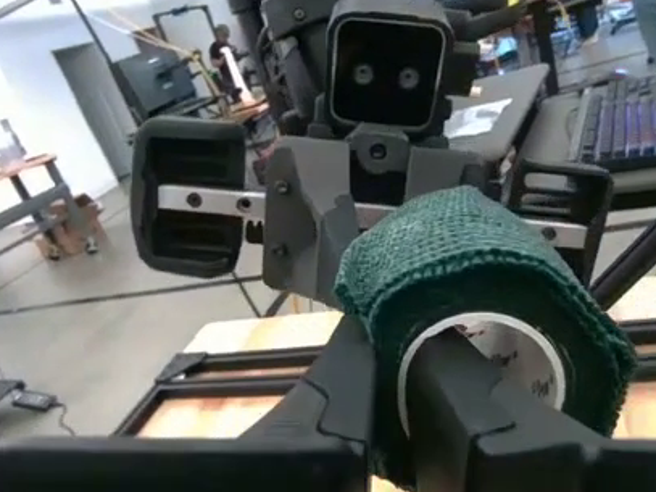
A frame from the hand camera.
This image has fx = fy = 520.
Tell me which of the surface at (2,333) and the roll at pixel (484,299) sits nearer to the lens.
Answer:
the roll at pixel (484,299)
Measure how far the surface at (458,328) and the surface at (2,333) are from each other.
Answer:
177 in
The surface at (2,226) vs the surface at (458,328), which is nearer the lens?
Answer:
the surface at (458,328)
depth of the surface at (474,308)
Answer:
4 in
